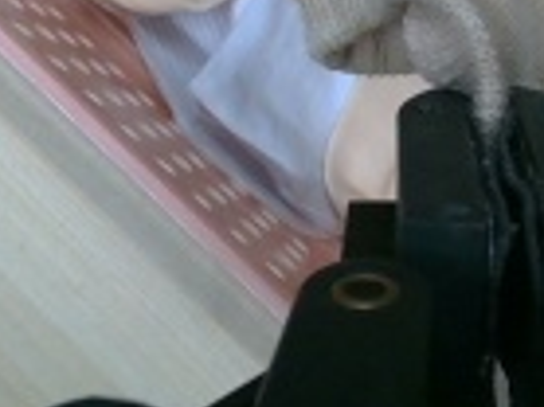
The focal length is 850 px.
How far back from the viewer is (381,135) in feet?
1.015

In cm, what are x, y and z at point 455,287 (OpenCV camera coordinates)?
(1.8, 0.8, 8.1)

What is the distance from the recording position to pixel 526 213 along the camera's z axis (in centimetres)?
8.5

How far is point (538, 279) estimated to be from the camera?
0.079 m

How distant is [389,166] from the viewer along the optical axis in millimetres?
310

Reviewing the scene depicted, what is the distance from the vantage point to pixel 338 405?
6.1 cm

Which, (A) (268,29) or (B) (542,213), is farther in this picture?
(A) (268,29)

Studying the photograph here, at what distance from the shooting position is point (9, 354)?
349 millimetres

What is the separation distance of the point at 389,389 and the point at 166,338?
0.928 feet

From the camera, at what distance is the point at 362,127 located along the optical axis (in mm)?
310

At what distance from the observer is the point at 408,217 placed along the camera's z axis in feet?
0.265

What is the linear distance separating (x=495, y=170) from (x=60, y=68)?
190 mm

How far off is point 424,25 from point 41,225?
0.256 m

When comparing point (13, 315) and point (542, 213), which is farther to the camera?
point (13, 315)

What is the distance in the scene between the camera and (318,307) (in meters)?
0.073

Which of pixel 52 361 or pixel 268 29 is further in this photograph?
pixel 52 361

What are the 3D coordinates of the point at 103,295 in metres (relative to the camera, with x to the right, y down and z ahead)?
(-0.061, 0.034, 0.342)

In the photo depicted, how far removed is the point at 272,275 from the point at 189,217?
0.095ft

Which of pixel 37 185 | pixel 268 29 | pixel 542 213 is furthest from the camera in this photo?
pixel 37 185

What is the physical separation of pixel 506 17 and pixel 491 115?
0.58 inches

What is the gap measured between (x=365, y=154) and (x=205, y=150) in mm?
57

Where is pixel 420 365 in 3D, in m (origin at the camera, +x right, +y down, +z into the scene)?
(0.011, 0.012, 0.064)

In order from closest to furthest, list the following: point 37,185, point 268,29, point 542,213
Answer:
point 542,213, point 268,29, point 37,185
